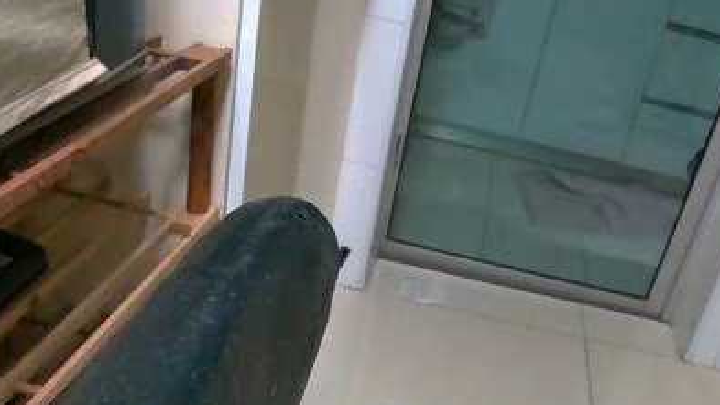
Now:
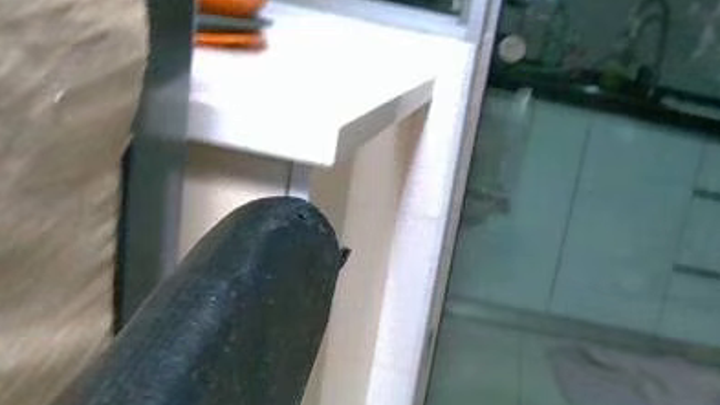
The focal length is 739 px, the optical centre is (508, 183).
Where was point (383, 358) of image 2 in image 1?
[356, 155]
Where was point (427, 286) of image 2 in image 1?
[397, 90]
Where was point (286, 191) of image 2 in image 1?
out of view
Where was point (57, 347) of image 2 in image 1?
[42, 38]
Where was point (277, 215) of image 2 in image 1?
on the gripper
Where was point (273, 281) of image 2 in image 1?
on the gripper
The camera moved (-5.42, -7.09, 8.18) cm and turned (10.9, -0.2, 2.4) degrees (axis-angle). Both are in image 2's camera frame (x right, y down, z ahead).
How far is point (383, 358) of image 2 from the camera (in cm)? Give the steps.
Same point in image 1: (356, 155)
Lens distortion: small
With the camera's turn undone = (356, 155) rotated by (-10.9, 0.2, -2.4) degrees = (359, 303)
Shift in y = 303 - 358 = -55 px
Pixels from centre = 303 - 183 = 120 px
Depth = (focal length * move down - pixels from centre * move ahead) / shift = (739 * (-7.09) - 120 * 8.18) / (-55) = (-5239.51 - 981.6) / (-55) = -6221.11 / (-55) = 113.1 cm
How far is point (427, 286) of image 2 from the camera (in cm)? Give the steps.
Same point in image 1: (397, 90)
Lens distortion: small
With the camera's turn undone = (397, 90) rotated by (-10.9, 0.2, -2.4) degrees = (399, 236)
Shift in y = 236 - 286 = -50 px
Pixels from centre = 236 - 183 = 53 px
Depth = (focal length * move down - pixels from centre * move ahead) / shift = (739 * (-7.09) - 53 * 8.18) / (-50) = (-5239.51 - 433.54) / (-50) = -5673.05 / (-50) = 113.5 cm
